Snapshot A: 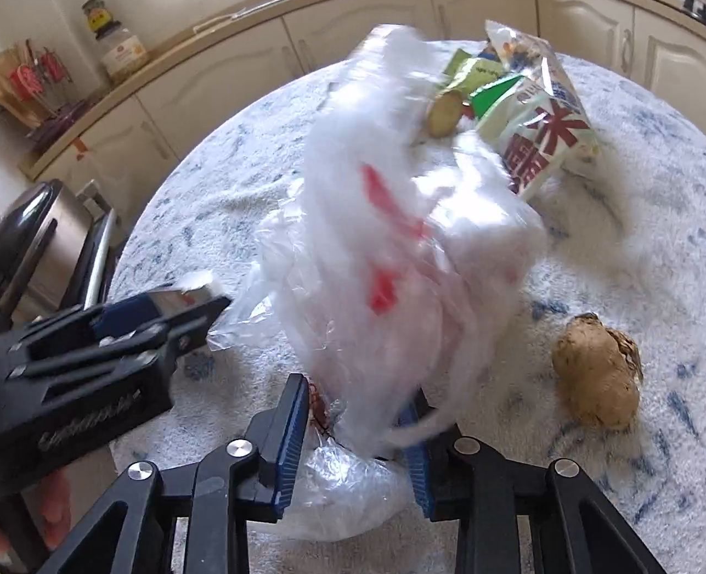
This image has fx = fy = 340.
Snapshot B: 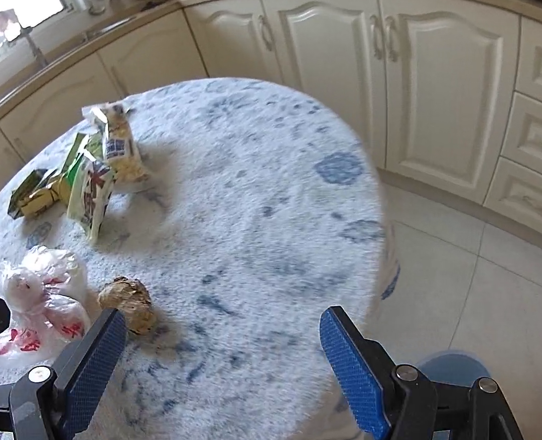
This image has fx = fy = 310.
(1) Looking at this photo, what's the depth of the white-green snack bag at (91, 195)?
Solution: 0.225 m
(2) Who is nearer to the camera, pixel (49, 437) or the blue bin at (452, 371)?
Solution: pixel (49, 437)
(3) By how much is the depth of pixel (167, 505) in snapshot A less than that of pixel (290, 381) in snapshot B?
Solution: 0.081 m
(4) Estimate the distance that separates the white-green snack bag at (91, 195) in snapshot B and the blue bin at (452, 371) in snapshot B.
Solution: 0.719 m
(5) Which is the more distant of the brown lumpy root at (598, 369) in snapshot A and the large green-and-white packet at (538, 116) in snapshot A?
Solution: the large green-and-white packet
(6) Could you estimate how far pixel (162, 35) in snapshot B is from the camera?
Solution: 1.006 m
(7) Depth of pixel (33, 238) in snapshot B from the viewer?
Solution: 0.259 m
